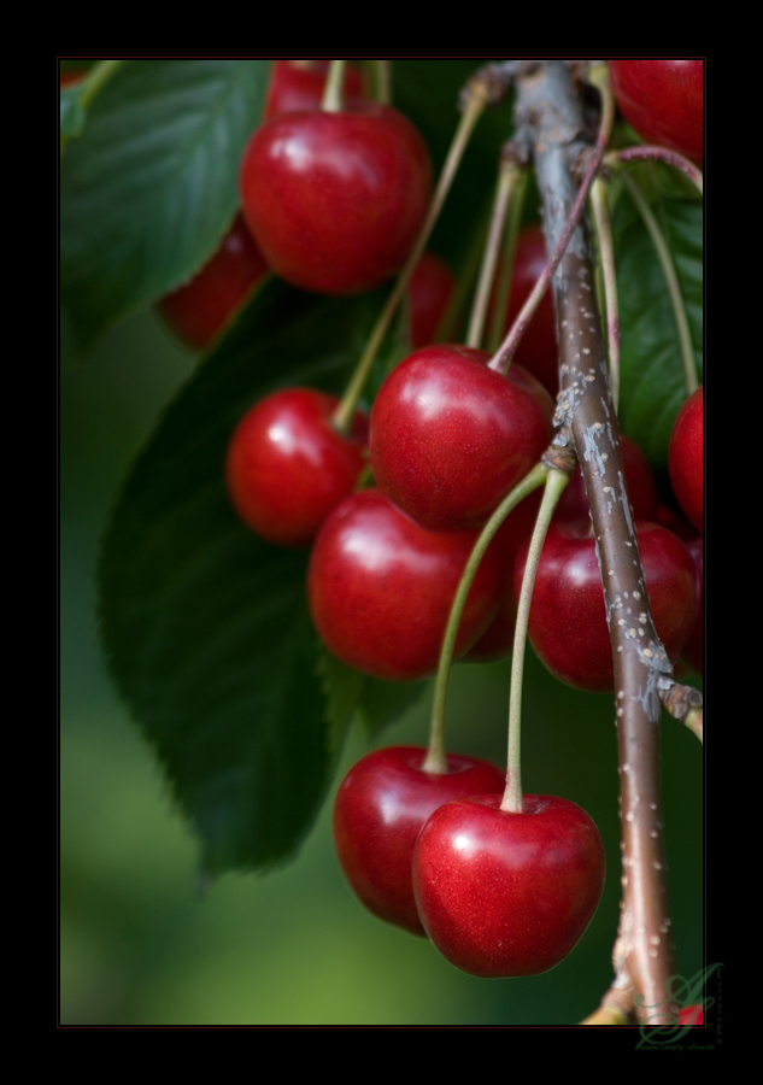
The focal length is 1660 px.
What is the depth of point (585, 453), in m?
0.177
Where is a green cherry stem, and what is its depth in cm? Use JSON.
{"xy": [414, 257], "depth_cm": 23.3}
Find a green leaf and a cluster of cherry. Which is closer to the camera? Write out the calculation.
Green leaf: pixel (226, 598), depth ≈ 25.4 cm
Cluster of cherry: pixel (429, 525), depth ≈ 19.1 cm
Comparison: 19.1 < 25.4
Answer: cluster of cherry
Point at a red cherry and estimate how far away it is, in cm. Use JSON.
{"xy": [394, 588], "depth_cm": 19.9}
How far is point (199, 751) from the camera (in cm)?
25.4
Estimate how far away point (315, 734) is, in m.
0.252
